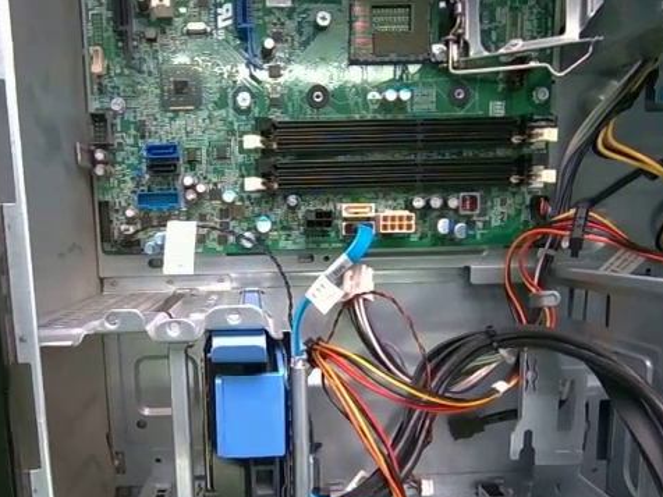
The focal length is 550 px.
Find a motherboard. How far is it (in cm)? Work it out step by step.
Location: (280, 110)
Opposite edges: (89, 114), (549, 109)
Apparent size = sqrt((549 - 89)^2 + (114 - 109)^2) = 460 px
Real size: about 24.2 cm
Distance from the camera = focal length * real size / apparent size = 550 * 24.2 / 460 = 28.9 cm
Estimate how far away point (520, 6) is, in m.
0.284
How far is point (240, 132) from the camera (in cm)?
29.1
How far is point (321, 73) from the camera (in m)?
0.288
